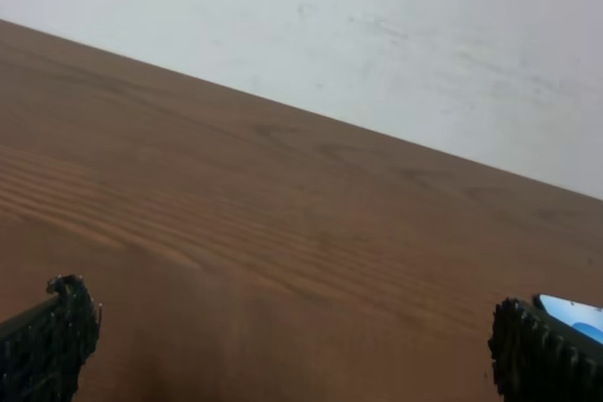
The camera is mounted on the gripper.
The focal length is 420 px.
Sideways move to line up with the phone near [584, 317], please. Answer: Just about 26.7 centimeters to the right.
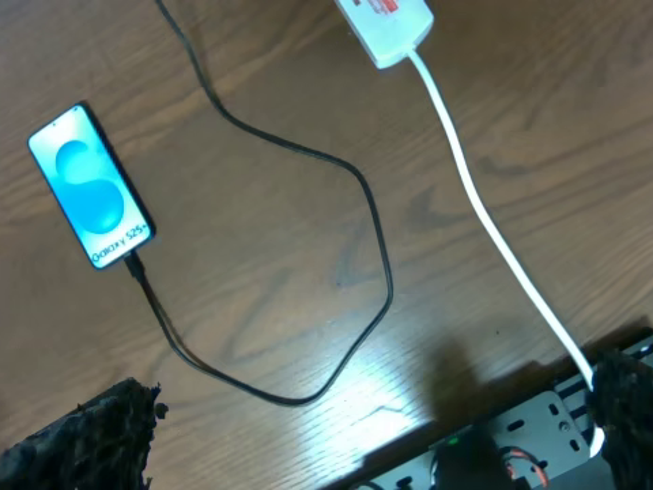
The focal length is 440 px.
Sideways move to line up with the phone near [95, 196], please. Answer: Just about 26.1 centimeters to the left.
